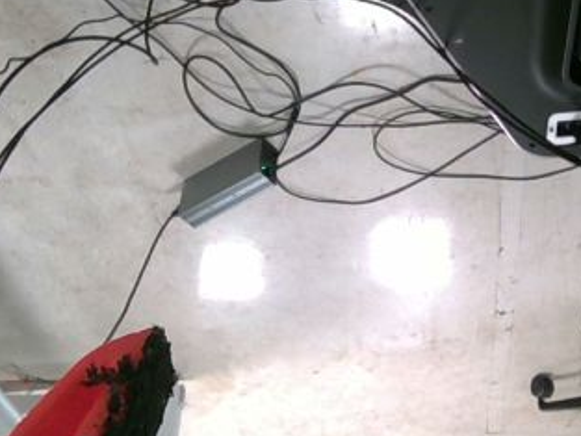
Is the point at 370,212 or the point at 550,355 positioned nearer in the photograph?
the point at 370,212

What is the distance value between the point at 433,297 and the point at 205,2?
0.954m

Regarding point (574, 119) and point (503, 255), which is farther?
point (503, 255)

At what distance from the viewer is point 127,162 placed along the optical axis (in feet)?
4.857

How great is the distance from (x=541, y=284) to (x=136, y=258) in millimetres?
968

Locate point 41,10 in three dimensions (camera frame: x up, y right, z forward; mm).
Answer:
(341, -402, 1232)

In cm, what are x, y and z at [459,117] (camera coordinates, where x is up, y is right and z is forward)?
(19.4, 32.6, 136.2)

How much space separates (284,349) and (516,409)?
797mm

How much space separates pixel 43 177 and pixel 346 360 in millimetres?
935

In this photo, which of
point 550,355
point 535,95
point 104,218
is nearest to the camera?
point 535,95

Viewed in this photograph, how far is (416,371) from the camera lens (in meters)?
2.042

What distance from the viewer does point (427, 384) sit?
2.094 meters

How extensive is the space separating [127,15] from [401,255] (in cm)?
80.2

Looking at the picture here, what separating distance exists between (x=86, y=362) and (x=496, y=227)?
1.575 metres

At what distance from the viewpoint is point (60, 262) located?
1.714 metres

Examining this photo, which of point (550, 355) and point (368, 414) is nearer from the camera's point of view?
point (550, 355)

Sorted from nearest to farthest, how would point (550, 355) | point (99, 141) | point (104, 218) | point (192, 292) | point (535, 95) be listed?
point (535, 95) → point (99, 141) → point (104, 218) → point (192, 292) → point (550, 355)

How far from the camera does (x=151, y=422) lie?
3.74 inches

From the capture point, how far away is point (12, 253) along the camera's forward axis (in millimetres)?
1698

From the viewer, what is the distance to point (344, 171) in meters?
1.476

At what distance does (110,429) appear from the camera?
0.082 meters

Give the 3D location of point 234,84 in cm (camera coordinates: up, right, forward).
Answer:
(24.2, -9.7, 132.6)

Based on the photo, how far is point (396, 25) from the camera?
121.9cm
